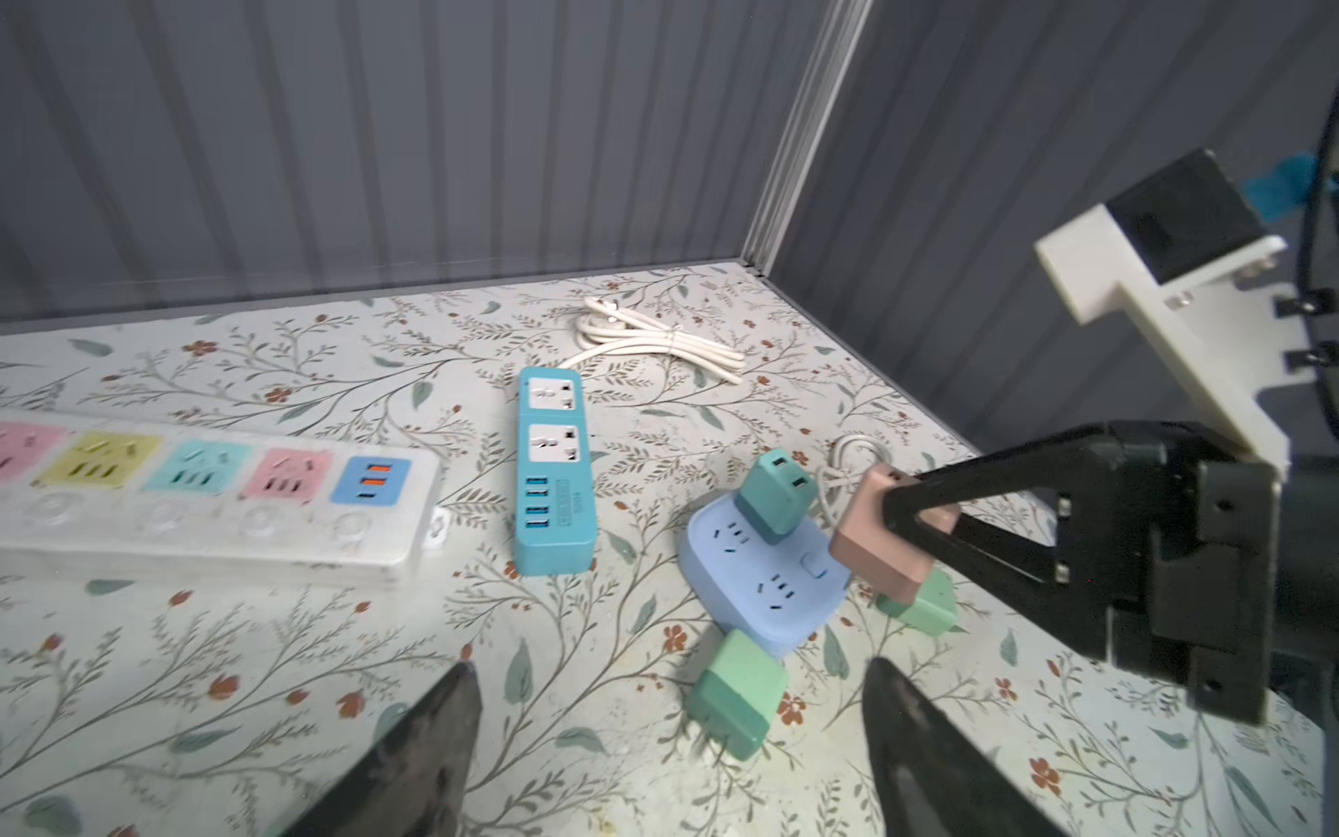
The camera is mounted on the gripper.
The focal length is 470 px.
Query: Judging by the image, how wide do you think the block at (736, 692) is, in cm? Roughly is fine. Answer in JSON.
Result: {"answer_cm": 4}
Query: would the blue power strip at (555, 483) be more than 8.7cm across
Answer in JSON.
Result: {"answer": false}
Query: Give the depth of the blue power strip at (555, 483) relative to the camera. (in cm) Roughly is fine. Answer in JSON.
Result: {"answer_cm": 31}
Query: Of the two, the block at (736, 692) and the green plug at (932, 614), which one is farther back? Answer in JSON.
Result: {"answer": "green plug"}
Query: Taking depth into account, what's the distance between the green plug at (932, 614) and the blue power strip at (555, 483), in cm? Roughly is fine. Answer in JSON.
Result: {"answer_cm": 27}
